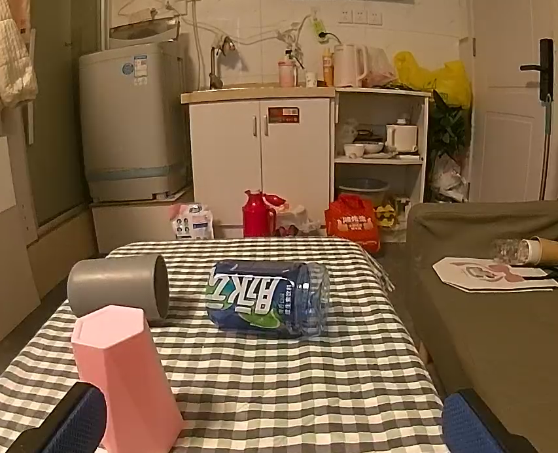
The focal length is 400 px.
In camera coordinates, the pink cup near 128,383 has a depth of 0.2 meters.
Measured from the camera, the grey cup near 120,285 is 0.4 meters away.
Pixel 553,16 lies at roughly 1.1 meters from the camera.
A straight line from the grey cup near 120,285 to the pink cup near 128,383 would be 0.2 meters long.
From the viewpoint of this photo, pixel 22,306 is 1.4 meters away.
Relative to the camera, pixel 371,125 sits at a depth of 2.1 meters.
